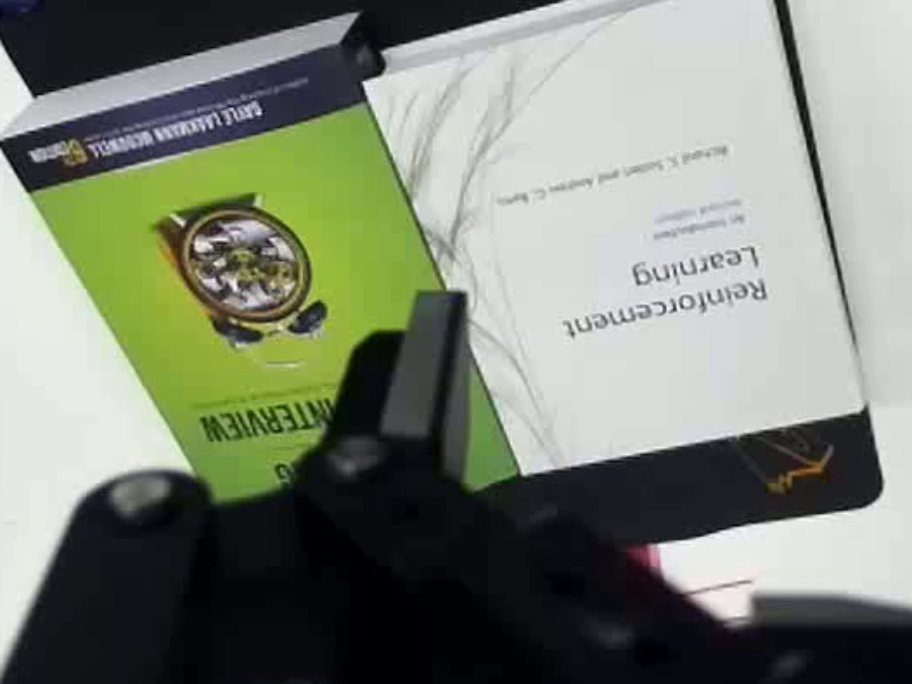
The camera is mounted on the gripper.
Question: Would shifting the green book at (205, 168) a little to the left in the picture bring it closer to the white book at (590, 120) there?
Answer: no

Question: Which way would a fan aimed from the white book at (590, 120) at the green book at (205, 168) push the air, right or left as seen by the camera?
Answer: left

